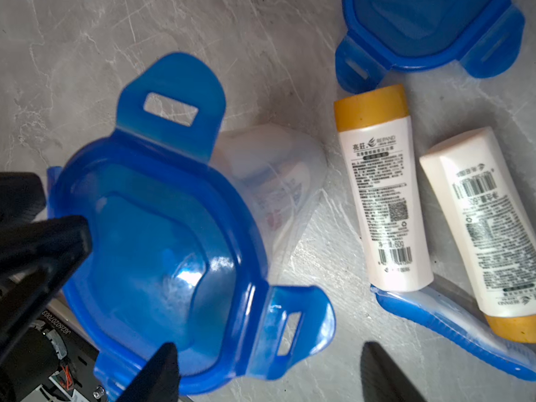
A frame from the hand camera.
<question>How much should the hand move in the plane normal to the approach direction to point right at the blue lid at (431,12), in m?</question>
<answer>Move the gripper 0.087 m to the right and 0.090 m up.</answer>
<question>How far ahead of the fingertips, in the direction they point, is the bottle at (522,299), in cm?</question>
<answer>6.7 cm along the approach axis.</answer>
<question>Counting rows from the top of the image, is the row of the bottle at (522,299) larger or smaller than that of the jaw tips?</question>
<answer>The row number is smaller for the bottle at (522,299).</answer>
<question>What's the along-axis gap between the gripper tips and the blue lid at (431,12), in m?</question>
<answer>About 0.129 m, forward only.</answer>
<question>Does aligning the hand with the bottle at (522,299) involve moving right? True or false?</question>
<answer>true</answer>
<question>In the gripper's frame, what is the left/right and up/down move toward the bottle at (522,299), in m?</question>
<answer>The sideways and vertical offset from the gripper's axis to the bottle at (522,299) is 0.142 m to the right and 0.045 m down.</answer>
